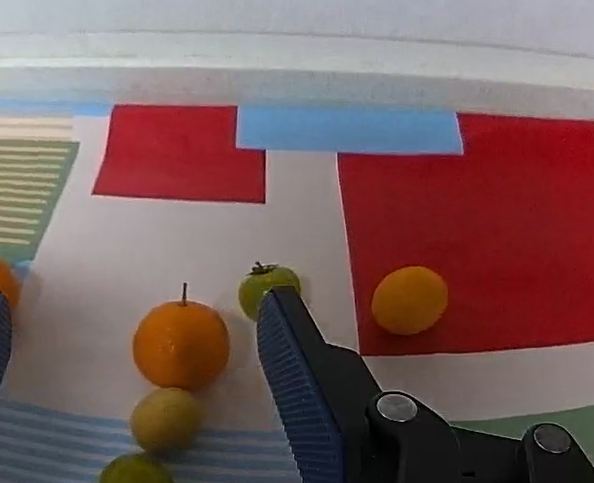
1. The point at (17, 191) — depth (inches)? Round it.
Maybe 12 inches.
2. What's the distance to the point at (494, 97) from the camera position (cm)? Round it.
Looks like 39 centimeters.
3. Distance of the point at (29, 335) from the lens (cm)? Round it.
25 centimeters from the camera.
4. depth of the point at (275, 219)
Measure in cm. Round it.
32 centimeters or so.
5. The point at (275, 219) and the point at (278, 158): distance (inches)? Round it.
The distance is about 2 inches.
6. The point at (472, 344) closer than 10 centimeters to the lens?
No
